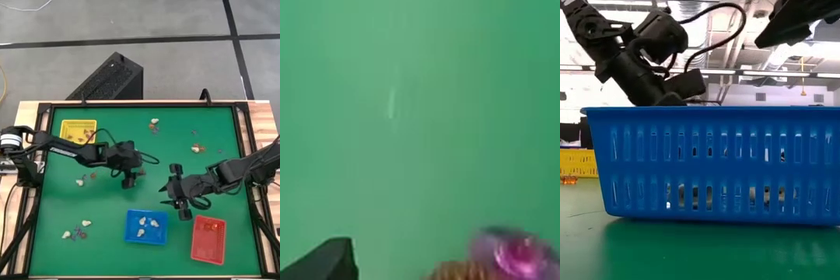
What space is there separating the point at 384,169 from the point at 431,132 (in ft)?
0.052

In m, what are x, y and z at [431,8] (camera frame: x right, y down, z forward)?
(0.003, -0.038, 0.177)

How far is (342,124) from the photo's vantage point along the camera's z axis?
0.163 metres

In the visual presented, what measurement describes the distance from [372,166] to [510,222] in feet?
0.123

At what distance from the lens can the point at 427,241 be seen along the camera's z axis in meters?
0.147

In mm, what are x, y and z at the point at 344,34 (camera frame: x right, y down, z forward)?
(-21, -30, 175)

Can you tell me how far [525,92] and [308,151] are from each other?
0.194 ft

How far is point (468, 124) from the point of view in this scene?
16.0cm

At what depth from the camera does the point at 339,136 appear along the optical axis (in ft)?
0.530

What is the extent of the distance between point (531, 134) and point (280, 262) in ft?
0.232

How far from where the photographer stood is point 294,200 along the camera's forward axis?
154 millimetres

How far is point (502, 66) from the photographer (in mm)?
167

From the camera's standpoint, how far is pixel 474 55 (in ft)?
0.555

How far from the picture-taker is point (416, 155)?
15.7 cm

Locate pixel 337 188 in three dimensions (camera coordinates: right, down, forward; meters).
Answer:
(-0.021, 0.013, 0.155)

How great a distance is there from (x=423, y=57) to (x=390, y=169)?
0.035 m

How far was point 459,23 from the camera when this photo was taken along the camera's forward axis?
0.571 ft
